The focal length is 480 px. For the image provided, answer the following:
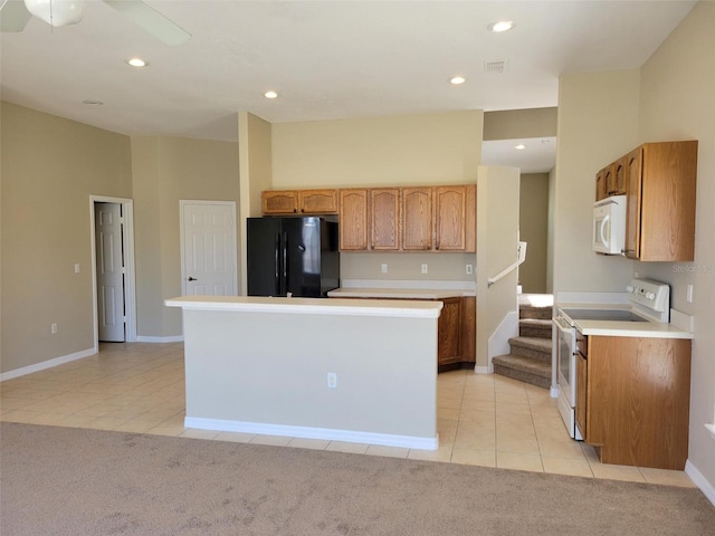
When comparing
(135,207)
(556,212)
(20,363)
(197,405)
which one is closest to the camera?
(197,405)

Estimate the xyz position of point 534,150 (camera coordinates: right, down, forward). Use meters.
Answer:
(2.62, -1.74, 7.07)

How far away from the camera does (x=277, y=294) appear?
17.3ft

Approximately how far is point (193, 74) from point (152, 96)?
92 centimetres

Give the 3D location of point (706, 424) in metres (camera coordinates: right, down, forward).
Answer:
(1.90, 0.85, 2.60)

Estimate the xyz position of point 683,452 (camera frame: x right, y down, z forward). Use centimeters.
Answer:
(201, 114, 295)

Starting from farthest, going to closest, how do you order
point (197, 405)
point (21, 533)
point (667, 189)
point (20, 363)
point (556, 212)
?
point (20, 363) → point (556, 212) → point (197, 405) → point (667, 189) → point (21, 533)

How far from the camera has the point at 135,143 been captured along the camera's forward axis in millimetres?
6754

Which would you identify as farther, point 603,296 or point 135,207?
point 135,207

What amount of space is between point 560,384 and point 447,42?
9.54ft

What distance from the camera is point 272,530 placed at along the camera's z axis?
2361mm

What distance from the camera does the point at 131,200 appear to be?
673cm

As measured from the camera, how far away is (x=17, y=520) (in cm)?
247

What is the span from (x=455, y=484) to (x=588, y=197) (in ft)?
9.25

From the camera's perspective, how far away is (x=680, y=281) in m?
3.12

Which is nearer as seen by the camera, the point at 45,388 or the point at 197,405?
the point at 197,405

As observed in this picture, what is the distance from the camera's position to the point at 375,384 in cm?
333

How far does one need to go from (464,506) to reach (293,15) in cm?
318

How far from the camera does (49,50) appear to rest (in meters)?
3.74

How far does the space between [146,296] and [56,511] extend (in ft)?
15.1

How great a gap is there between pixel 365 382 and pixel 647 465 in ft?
6.06

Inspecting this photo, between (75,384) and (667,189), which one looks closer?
(667,189)

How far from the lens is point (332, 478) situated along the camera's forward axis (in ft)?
9.40
